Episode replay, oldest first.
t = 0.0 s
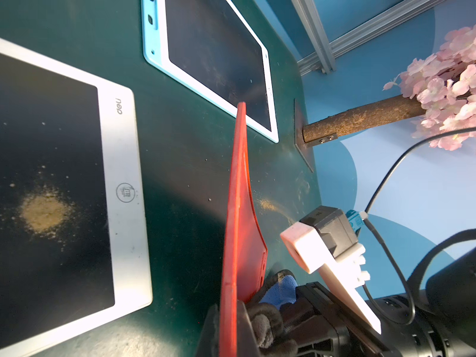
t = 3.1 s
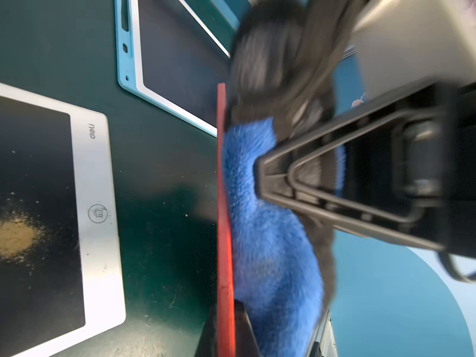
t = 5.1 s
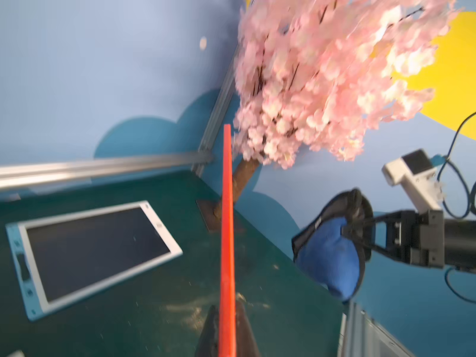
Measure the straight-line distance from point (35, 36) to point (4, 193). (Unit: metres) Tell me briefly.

Around 0.285 metres.

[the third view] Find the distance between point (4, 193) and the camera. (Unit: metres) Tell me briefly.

The camera is 0.361 metres from point (4, 193).

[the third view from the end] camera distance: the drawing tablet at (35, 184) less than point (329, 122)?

Yes.

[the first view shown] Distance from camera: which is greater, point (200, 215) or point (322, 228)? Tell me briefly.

It would be point (200, 215).

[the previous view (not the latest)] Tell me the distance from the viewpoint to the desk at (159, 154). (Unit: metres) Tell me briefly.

Its depth is about 0.202 metres.

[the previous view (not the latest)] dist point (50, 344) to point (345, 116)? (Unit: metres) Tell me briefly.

It's about 0.188 metres.

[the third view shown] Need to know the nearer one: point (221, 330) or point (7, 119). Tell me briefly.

It's point (221, 330).

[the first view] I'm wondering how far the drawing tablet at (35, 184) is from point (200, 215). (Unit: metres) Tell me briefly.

0.124 metres

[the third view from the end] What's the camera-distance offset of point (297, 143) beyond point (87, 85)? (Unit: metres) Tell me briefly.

Around 0.362 metres, I think.

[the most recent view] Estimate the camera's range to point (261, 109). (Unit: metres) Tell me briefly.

I'd estimate 0.474 metres.

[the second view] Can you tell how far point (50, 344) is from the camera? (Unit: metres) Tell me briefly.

I'd estimate 0.102 metres.

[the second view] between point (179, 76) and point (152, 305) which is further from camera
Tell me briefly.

Point (179, 76) is further.

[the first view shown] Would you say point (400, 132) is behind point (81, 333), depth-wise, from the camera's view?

Yes.

